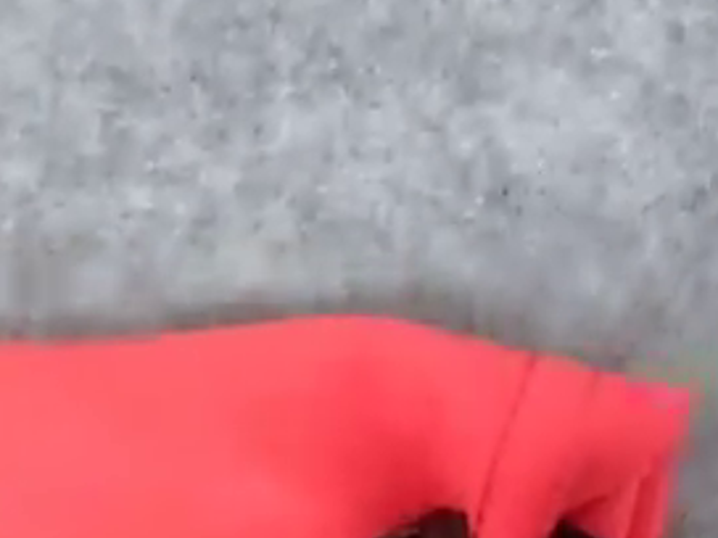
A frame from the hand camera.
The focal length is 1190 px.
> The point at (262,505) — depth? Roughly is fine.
Approximately 12 cm.
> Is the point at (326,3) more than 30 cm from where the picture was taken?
No
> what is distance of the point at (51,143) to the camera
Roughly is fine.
Depth: 12 cm.
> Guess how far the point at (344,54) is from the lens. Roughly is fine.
12 cm from the camera.
